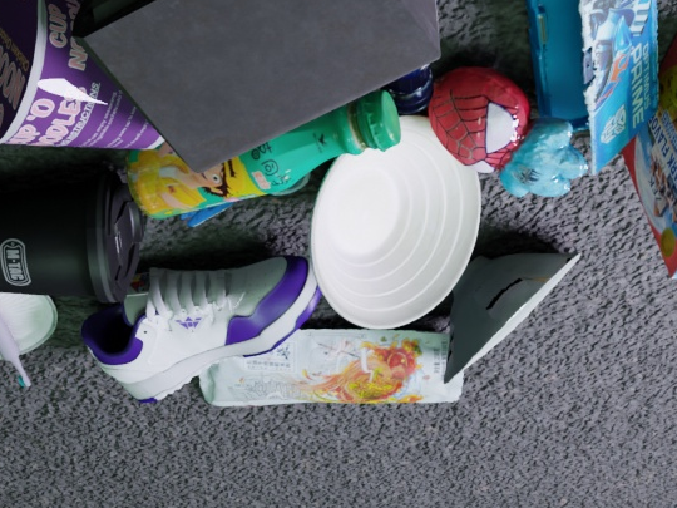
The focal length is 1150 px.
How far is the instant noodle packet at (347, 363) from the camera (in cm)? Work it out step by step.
Endpoints: (199, 382), (462, 375)
Real size ≈ 27.0 cm
Size in the image = sqrt((462 - 199)^2 + (382 - 375)^2) = 263 px
Depth = focal length * real size / size in the image = 1150 * 27.0 / 263 = 118.1 cm
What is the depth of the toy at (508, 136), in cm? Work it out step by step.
Endpoints: (434, 83), (570, 184)
Real size ≈ 13.0 cm
Size in the image = sqrt((570 - 434)^2 + (184 - 83)^2) = 169 px
Depth = focal length * real size / size in the image = 1150 * 13.0 / 169 = 88.5 cm
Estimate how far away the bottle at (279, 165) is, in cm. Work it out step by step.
Endpoints: (130, 193), (399, 125)
Real size ≈ 21.1 cm
Size in the image = sqrt((399 - 130)^2 + (193 - 125)^2) = 277 px
Depth = focal length * real size / size in the image = 1150 * 21.1 / 277 = 87.6 cm
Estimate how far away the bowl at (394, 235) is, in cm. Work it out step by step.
Endpoints: (401, 116), (399, 327)
Real size ≈ 17.3 cm
Size in the image = sqrt((401 - 399)^2 + (327 - 116)^2) = 211 px
Depth = focal length * real size / size in the image = 1150 * 17.3 / 211 = 94.3 cm
